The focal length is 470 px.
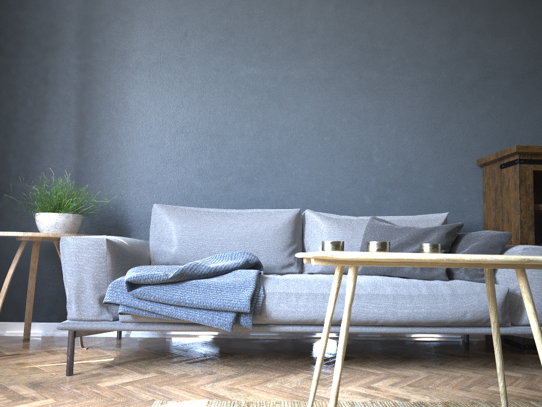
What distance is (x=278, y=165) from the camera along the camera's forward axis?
3064 mm

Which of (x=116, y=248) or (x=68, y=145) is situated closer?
(x=116, y=248)

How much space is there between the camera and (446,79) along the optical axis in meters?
3.19

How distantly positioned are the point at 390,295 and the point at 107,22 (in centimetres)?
245

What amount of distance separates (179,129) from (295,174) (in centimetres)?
80

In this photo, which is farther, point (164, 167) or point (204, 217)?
point (164, 167)

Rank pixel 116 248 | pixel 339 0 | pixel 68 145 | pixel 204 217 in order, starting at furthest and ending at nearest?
pixel 339 0
pixel 68 145
pixel 204 217
pixel 116 248

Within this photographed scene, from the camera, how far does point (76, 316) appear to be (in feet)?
6.63

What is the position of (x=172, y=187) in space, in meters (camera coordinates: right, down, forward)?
(-0.63, -0.10, 3.01)

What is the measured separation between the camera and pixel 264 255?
8.55 feet

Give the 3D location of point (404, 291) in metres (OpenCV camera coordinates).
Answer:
(0.61, 0.40, 2.14)

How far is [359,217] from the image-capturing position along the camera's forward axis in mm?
2775

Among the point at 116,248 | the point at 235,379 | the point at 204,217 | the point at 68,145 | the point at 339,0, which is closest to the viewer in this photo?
the point at 235,379

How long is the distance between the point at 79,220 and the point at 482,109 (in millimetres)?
2632

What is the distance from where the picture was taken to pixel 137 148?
302cm

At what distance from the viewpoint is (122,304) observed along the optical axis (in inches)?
76.6

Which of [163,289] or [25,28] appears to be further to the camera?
[25,28]

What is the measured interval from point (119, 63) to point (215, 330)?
6.33 ft

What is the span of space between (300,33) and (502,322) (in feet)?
7.01

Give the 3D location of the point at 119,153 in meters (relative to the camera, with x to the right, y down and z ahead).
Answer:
(-0.96, -0.32, 3.01)

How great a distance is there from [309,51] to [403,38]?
0.65 m

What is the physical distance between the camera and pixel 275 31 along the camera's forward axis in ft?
10.3

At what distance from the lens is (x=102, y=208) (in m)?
2.97
